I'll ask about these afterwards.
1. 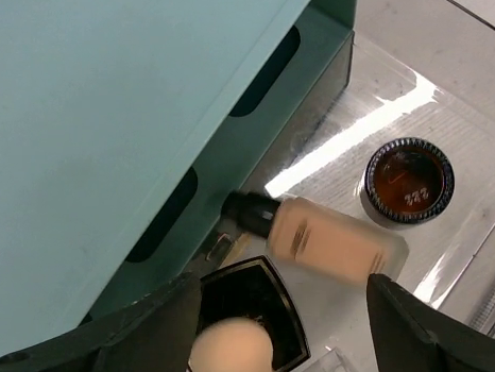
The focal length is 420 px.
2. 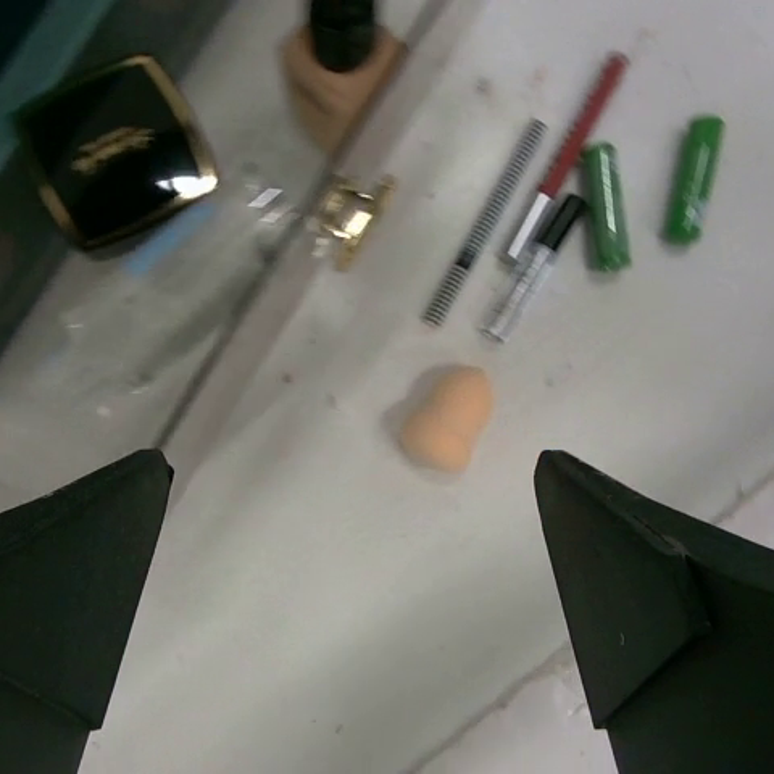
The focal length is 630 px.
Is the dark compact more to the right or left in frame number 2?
Left.

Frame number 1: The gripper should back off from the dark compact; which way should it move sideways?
Left.

